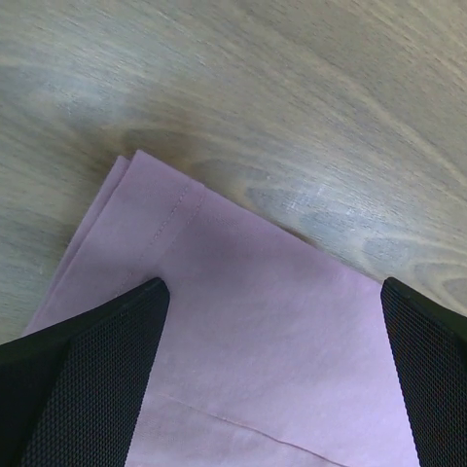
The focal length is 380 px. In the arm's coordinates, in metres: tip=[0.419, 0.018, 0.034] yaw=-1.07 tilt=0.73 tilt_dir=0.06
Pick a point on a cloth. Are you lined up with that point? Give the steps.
Cloth: pixel (272, 374)
Where the gripper would land if lowered vertically: (258, 272)
Offset right in the picture ≈ 0.006 m
Offset up in the picture ≈ -0.052 m
Picture right, in the arm's axes = (cos(yaw), sin(yaw)) = (cos(-1.07), sin(-1.07)) = (0.480, -0.877)
Picture up, in the arm's axes = (-sin(yaw), cos(yaw)) = (0.877, 0.480)
Move = offset right · picture right + offset up · picture up = 0.006 · (0.480, -0.877) + (-0.052) · (0.877, 0.480) = (-0.043, -0.030) m
Target = tip + move = (0.419, 0.018) + (-0.043, -0.030) = (0.376, -0.012) m
Distance to move = √((-0.043)² + (-0.030)²) = 0.052 m
Lined up (within 0.02 m)? 0.052 ≥ 0.02, so no
